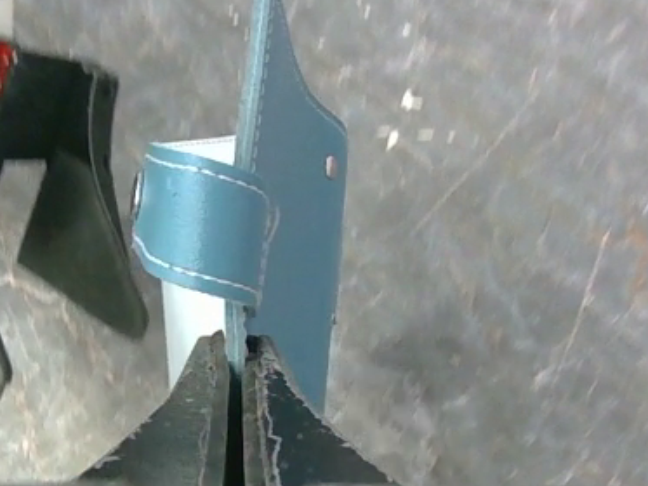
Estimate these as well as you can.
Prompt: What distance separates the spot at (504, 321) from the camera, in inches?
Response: 15

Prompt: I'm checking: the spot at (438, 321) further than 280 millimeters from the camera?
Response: Yes.

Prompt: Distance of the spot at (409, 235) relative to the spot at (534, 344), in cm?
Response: 8

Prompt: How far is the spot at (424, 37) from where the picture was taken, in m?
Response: 0.43

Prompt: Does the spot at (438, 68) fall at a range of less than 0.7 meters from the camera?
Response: Yes.

